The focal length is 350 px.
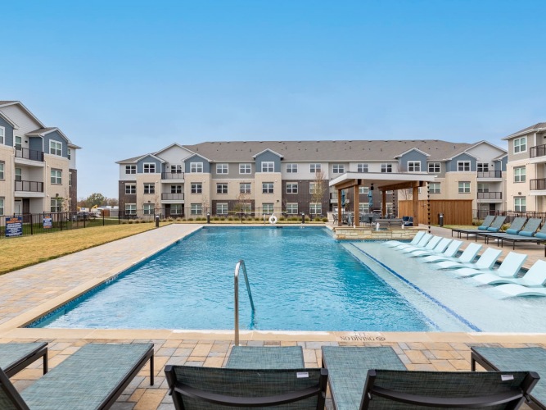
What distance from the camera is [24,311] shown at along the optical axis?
268 inches

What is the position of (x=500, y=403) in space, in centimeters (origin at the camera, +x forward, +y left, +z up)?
(217, -141, -123)

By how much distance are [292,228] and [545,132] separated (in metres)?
25.1

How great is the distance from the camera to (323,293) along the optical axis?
9.56 m

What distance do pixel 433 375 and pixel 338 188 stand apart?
27008mm

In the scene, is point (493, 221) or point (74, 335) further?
point (493, 221)

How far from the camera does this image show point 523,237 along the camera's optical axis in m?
15.7

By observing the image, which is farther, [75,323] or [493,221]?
[493,221]

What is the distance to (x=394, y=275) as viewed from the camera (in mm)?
11079

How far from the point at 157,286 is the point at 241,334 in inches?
222

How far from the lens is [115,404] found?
141 inches

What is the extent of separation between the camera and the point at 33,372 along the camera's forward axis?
425cm

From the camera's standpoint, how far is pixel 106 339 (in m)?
5.32

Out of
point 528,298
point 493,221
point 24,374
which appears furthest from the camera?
point 493,221

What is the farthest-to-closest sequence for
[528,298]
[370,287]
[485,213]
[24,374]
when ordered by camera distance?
[485,213]
[370,287]
[528,298]
[24,374]

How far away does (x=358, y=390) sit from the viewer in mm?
3042

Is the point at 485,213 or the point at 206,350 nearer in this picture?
the point at 206,350

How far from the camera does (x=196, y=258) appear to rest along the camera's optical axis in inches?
596

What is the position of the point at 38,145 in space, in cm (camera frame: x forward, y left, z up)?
(3423, 2282, 576)

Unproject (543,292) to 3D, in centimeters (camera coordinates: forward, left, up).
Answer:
(817, -634, -204)

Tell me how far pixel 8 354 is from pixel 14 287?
6192mm

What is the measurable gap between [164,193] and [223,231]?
21812mm

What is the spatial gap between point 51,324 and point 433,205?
32.0 metres
